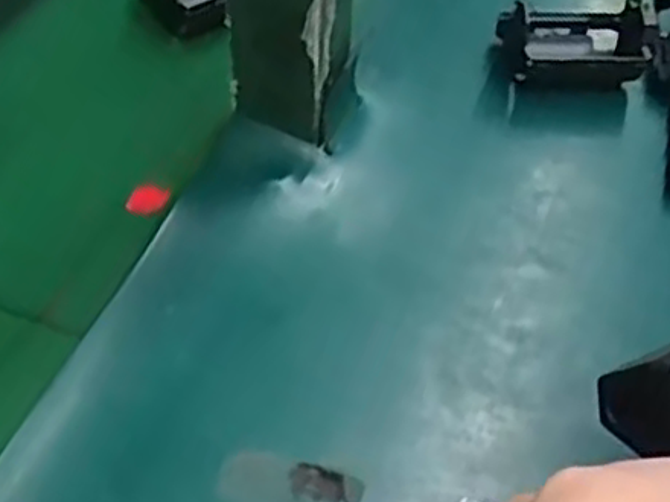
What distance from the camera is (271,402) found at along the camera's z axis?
1.158 ft

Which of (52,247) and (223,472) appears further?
(52,247)

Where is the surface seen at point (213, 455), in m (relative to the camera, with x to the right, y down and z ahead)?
(-0.042, 0.071, 0.338)

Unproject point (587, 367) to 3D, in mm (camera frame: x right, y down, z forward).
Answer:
(101, 46, 373)

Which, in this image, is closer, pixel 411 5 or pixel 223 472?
pixel 223 472

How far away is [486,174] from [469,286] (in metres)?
0.074

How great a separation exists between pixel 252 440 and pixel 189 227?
10.1 centimetres

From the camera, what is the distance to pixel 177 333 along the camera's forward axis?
1.199ft

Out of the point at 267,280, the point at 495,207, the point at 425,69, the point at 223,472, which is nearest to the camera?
the point at 223,472

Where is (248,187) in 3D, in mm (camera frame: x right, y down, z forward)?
(-37, -28, 413)

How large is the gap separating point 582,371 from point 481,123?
0.149 meters

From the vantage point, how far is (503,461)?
34.3 centimetres

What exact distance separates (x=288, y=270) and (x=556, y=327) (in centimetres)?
11.2

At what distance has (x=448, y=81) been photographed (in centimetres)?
47.6

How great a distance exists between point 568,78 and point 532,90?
0.063 ft

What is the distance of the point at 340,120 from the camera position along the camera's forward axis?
0.435 m

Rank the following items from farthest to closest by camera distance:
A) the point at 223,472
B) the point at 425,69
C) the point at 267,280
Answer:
the point at 425,69 → the point at 267,280 → the point at 223,472

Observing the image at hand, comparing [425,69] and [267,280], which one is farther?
[425,69]

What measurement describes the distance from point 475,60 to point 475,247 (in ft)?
0.427

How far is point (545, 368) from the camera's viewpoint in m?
0.370

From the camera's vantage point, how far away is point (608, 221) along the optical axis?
0.424 meters

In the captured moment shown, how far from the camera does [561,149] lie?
451 millimetres

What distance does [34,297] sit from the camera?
0.385 metres
